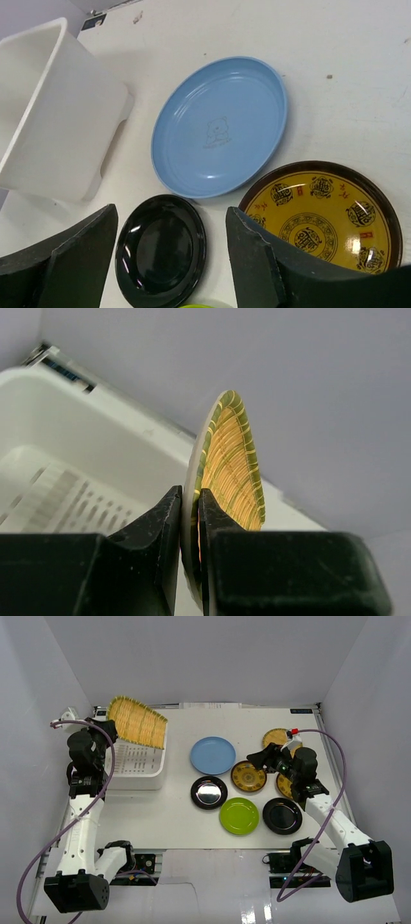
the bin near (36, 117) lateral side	left
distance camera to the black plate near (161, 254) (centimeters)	37.6
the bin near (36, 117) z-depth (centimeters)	38.8
